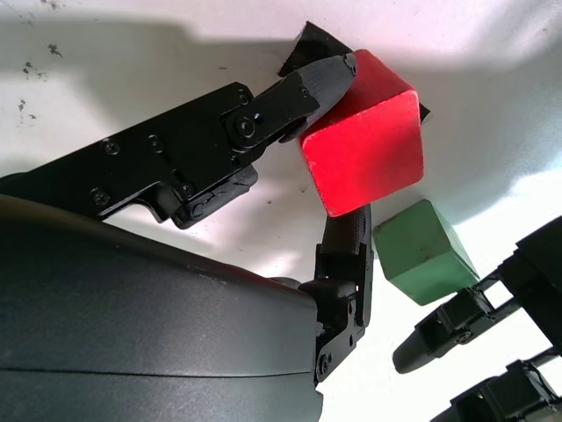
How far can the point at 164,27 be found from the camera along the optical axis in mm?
158

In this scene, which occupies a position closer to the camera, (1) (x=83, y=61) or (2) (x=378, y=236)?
(1) (x=83, y=61)

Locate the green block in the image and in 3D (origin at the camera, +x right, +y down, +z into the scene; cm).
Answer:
(425, 251), at (8.4, 2.4, 21.1)

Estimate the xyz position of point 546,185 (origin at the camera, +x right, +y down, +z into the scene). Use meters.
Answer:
(0.172, -0.017, 0.228)

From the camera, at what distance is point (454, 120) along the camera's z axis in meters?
0.193

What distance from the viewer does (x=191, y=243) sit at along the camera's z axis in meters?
0.255

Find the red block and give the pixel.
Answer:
(364,145)

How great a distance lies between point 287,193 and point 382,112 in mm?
112

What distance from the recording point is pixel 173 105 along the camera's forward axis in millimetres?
184

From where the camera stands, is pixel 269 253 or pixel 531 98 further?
pixel 269 253

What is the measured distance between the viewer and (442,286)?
0.743 feet

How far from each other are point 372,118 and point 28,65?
0.553 feet

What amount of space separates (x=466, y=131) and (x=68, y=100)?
220 millimetres

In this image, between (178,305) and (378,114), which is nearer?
(178,305)

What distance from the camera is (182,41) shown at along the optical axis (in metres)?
0.162

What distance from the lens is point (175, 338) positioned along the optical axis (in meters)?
0.062

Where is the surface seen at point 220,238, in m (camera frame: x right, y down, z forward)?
(-0.050, 0.020, 0.255)

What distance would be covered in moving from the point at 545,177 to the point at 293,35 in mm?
187

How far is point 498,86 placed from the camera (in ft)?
0.595
